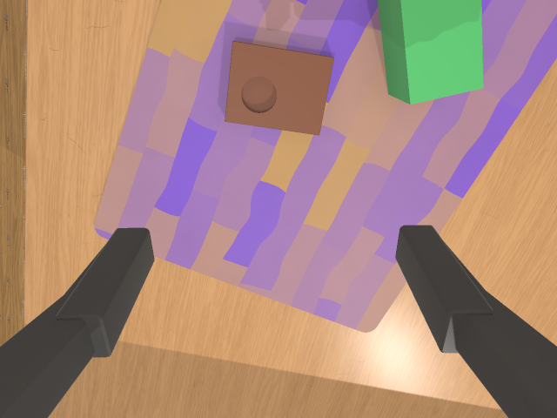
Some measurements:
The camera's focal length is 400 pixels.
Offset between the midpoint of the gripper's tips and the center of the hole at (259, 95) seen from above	17 mm
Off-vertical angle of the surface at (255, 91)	90°
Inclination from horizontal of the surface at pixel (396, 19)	90°
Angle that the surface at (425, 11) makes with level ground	0°
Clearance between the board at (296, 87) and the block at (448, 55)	43 mm
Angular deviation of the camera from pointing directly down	23°
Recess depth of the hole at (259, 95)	6 mm
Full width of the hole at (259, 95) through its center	30 mm
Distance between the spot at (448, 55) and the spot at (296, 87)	119 mm
